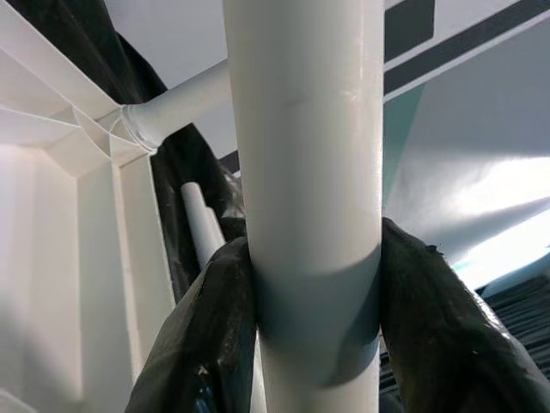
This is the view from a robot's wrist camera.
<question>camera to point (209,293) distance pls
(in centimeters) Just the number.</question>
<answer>7</answer>
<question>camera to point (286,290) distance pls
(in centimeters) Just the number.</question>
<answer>8</answer>
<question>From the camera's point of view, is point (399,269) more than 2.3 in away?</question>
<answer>yes</answer>
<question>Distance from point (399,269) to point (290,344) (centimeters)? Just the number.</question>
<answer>3</answer>
